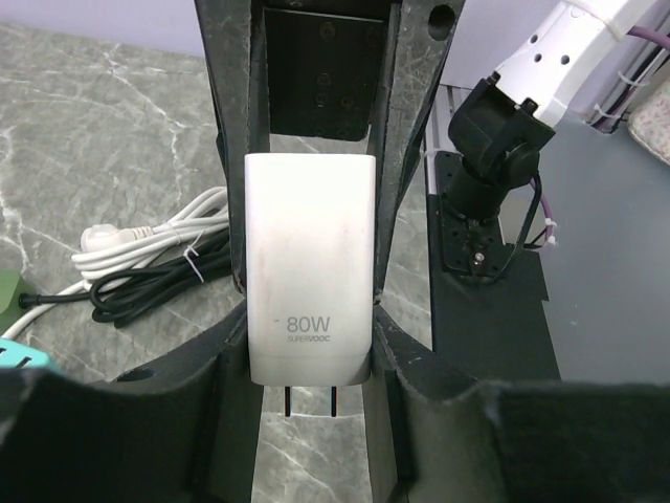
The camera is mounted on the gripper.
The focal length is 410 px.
What's the z-distance of the surface at <519, 242> from the camera?
approx. 41.3 centimeters
Checking: how far is the surface at <99, 221> from my camera right now?
approx. 41.8 centimeters
From the camera, how far is the surface at <109, 59>?
approx. 60.7 centimeters
